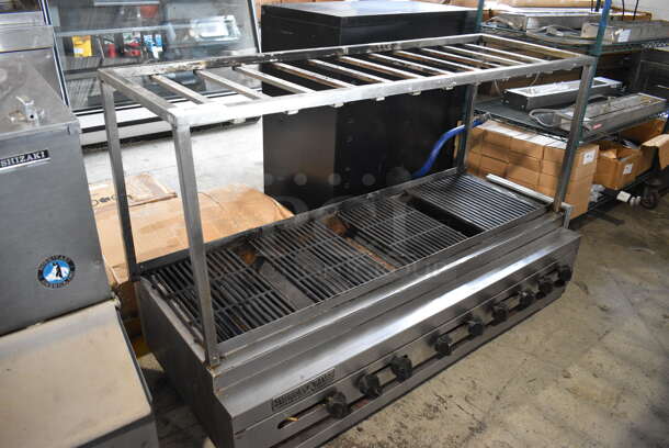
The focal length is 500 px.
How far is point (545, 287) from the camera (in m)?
1.91
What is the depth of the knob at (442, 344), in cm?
161.7
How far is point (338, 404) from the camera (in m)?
1.37
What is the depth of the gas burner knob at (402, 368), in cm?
151.9
